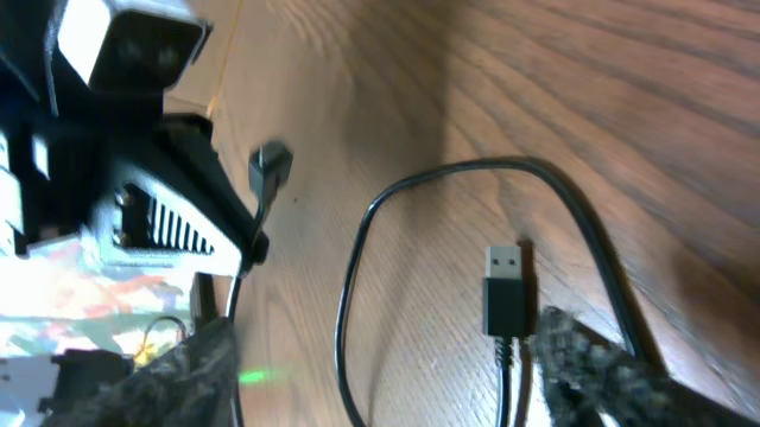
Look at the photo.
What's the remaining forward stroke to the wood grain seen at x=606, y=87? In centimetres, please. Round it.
6 cm
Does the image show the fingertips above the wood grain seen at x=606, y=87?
no
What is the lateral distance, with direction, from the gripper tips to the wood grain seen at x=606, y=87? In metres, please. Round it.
right 0.08 m
